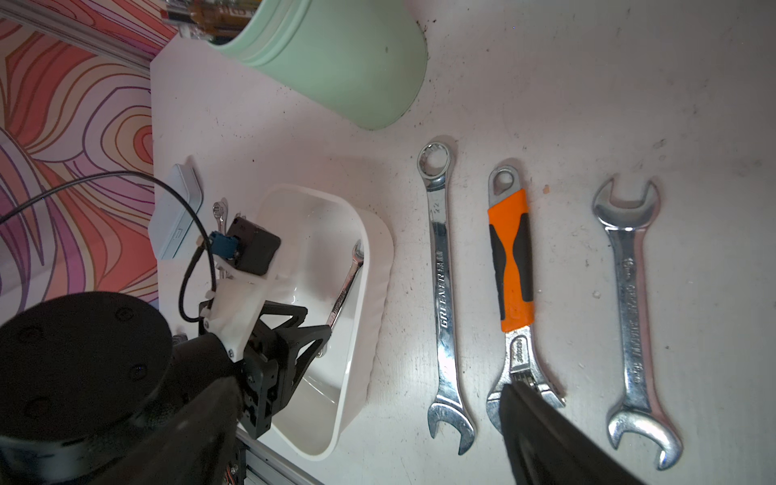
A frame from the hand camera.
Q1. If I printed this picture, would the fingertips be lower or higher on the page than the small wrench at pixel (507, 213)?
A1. In the picture, the fingertips appear lower than the small wrench at pixel (507, 213).

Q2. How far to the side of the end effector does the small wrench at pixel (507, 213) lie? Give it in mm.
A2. With respect to the gripper tips, the lateral displacement of the small wrench at pixel (507, 213) is 101 mm to the right.

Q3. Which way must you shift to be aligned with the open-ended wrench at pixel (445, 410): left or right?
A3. Relative to the end effector, the open-ended wrench at pixel (445, 410) falls on the right.

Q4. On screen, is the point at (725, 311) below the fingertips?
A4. No.

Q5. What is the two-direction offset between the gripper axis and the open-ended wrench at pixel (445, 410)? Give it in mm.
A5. In the end effector's frame, pointing the fingers straight at the open-ended wrench at pixel (445, 410) calls for a shift of 62 mm to the right and 155 mm down.

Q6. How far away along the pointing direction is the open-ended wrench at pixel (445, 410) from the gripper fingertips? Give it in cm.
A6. To be level with the open-ended wrench at pixel (445, 410), the gripper must still advance 9.8 cm.

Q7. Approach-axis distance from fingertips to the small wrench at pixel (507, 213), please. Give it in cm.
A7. Projected onto the approach axis, the distance from the fingertips to the small wrench at pixel (507, 213) comes to 13.9 cm.

